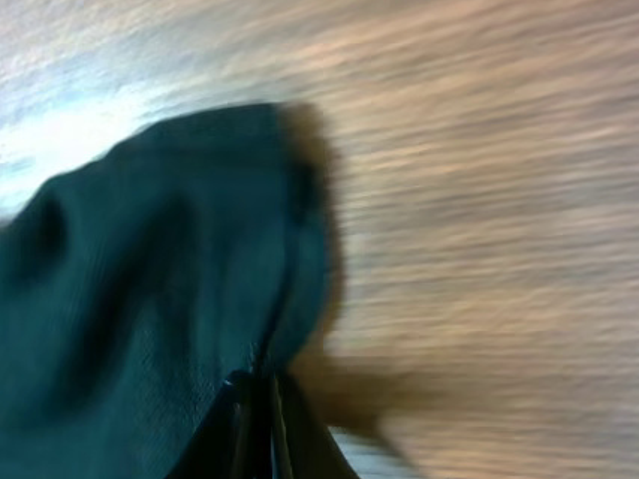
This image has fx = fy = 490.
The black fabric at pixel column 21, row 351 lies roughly 0.074 meters from the fingertips.
